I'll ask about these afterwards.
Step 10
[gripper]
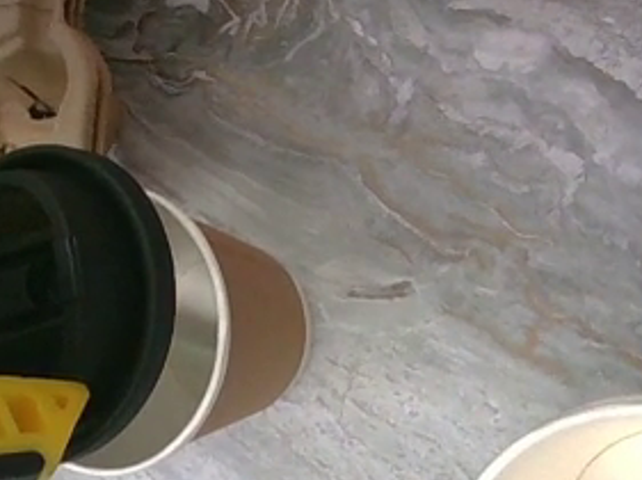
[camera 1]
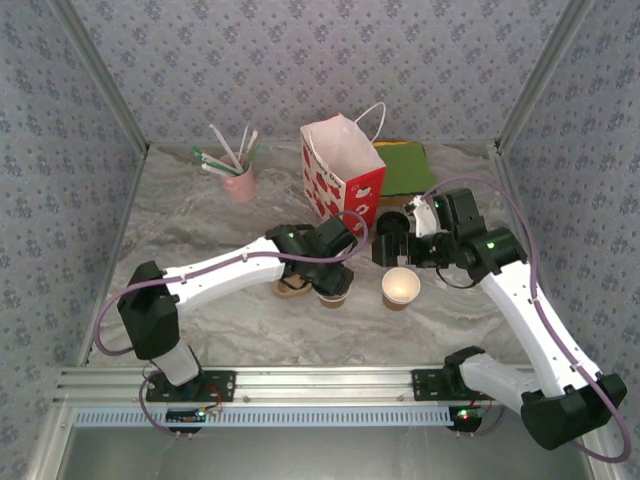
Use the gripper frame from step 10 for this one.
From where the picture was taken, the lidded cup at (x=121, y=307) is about 8.6 inches away.
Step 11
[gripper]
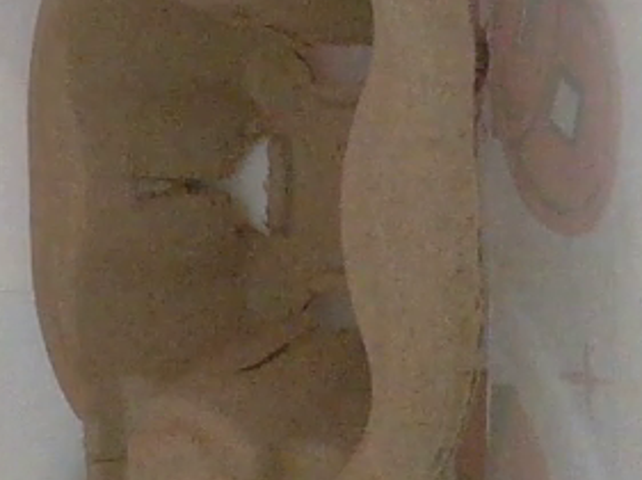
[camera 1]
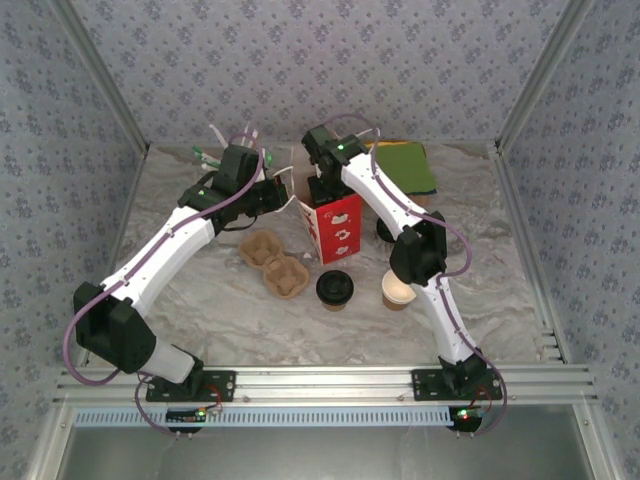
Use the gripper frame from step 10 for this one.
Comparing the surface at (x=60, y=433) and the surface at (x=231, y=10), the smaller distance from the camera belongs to the surface at (x=60, y=433).
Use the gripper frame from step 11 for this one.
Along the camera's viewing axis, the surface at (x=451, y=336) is 5.4 inches out.
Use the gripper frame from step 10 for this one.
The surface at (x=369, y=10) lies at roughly 13.3 inches from the camera.
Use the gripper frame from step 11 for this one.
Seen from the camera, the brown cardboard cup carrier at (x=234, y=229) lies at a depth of 8.0 inches.
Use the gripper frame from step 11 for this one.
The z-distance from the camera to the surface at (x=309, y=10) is 7.2 inches.
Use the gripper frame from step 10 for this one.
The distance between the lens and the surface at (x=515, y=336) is 12.1 inches.
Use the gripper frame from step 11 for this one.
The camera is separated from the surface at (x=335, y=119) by 7.9 inches.
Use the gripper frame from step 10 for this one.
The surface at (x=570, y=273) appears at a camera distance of 11.9 inches.
